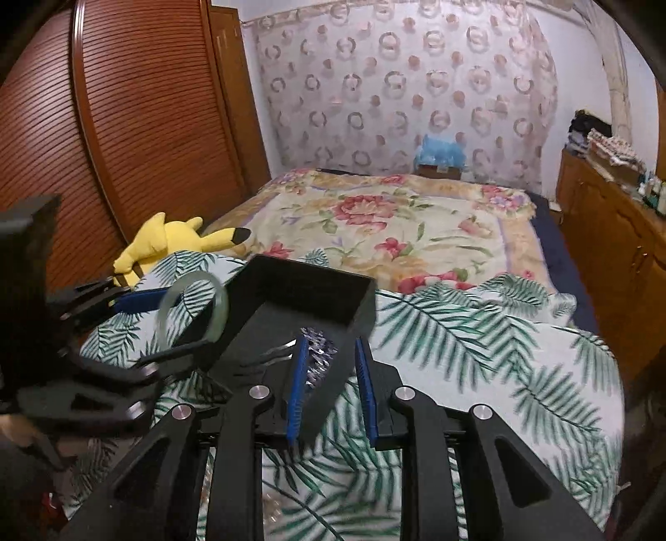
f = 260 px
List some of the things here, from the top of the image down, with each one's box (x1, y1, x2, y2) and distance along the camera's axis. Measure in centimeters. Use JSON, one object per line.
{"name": "blue plastic bag", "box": [414, 135, 466, 169], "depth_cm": 159.6}
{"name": "floral bed", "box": [208, 170, 552, 294], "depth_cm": 84.9}
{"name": "yellow plush toy", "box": [114, 212, 250, 287], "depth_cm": 59.0}
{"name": "black storage box", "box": [177, 255, 376, 444], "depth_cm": 27.5}

